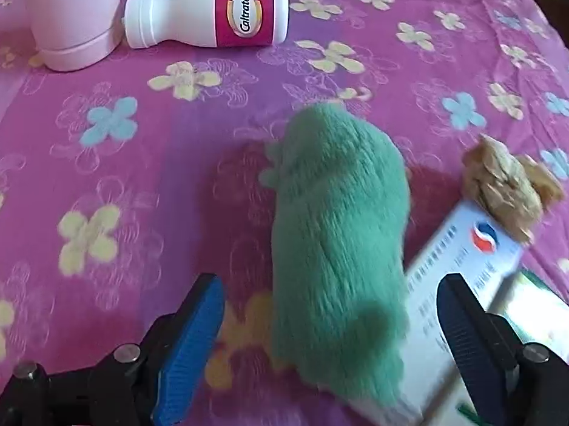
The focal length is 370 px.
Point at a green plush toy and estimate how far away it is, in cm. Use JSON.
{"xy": [336, 179], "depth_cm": 14.0}
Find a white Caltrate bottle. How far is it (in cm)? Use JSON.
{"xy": [225, 11], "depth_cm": 21.0}
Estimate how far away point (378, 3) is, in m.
0.331
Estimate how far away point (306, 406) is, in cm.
13.7
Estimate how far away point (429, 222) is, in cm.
20.2
